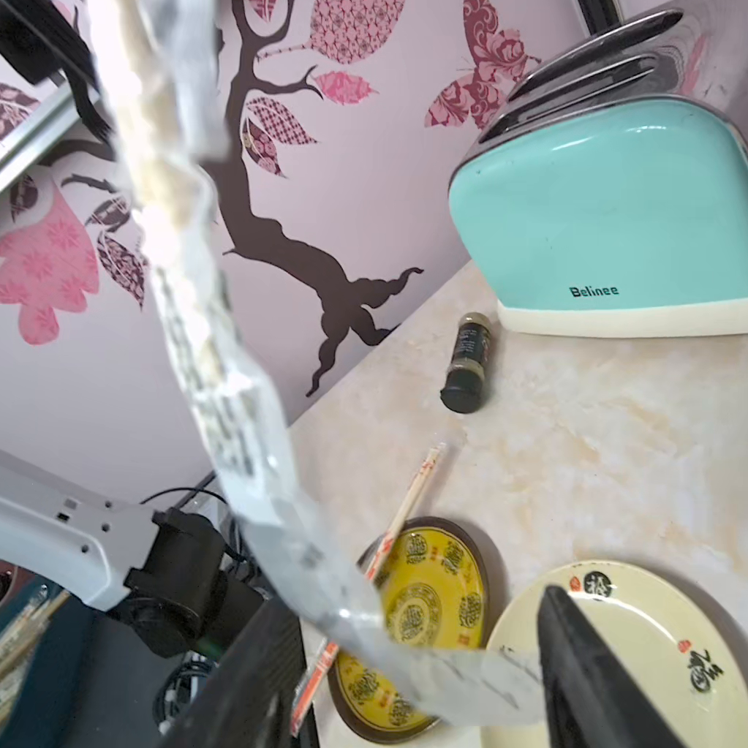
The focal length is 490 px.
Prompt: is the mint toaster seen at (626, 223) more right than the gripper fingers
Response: yes

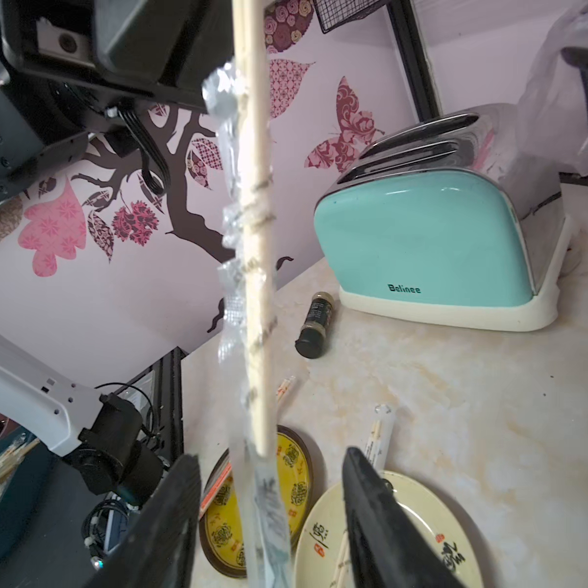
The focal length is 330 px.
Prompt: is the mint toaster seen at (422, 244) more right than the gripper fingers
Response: yes

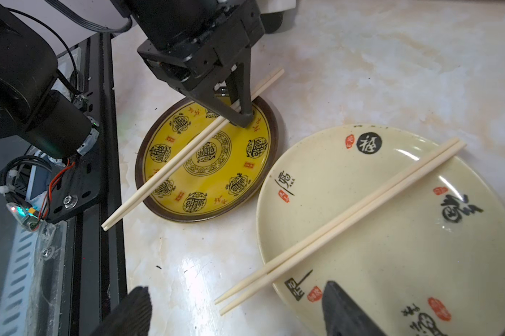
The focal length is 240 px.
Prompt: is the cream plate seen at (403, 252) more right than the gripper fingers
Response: yes

